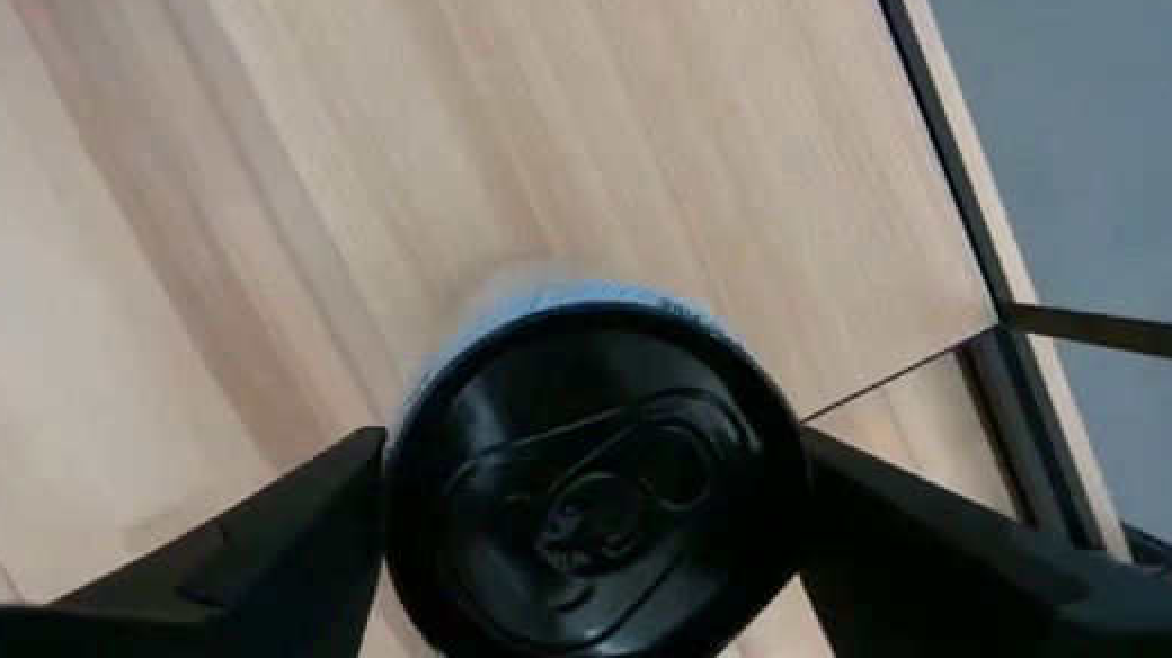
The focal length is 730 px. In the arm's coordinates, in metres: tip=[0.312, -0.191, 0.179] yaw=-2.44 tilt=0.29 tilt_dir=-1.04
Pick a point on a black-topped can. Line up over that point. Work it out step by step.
Black-topped can: pixel (584, 510)
Going straight down, the gripper lands at: (594, 454)
Offset right in the picture ≈ -0.003 m
Offset up in the picture ≈ -0.002 m
Picture right, in the arm's axes = (cos(yaw), sin(yaw)) = (cos(-2.44), sin(-2.44)) = (-0.764, -0.645)
Picture up, in the arm's axes = (-sin(yaw), cos(yaw)) = (0.645, -0.764)
Move = offset right * picture right + offset up * picture up = -0.003 * (-0.764, -0.645) + (-0.002) * (0.645, -0.764) = (0.001, 0.003) m
New position = tip + move = (0.312, -0.191) + (0.001, 0.003) = (0.313, -0.188) m
Length of the move = sqrt(0.001^2 + 0.003^2) = 0.003 m
Lined up before the move (within 0.02 m)? 0.003 < 0.02, so yes
